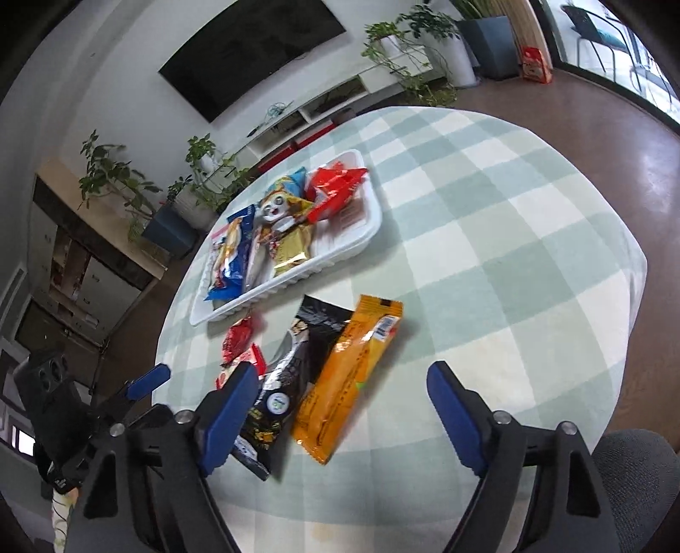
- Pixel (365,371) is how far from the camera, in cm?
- 15.8 cm
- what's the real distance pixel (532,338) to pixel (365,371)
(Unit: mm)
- 108 mm
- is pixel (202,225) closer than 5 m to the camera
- Yes
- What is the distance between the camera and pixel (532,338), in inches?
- 5.0 in
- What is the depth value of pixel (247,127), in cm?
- 188.8 cm
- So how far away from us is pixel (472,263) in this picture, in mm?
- 176 mm
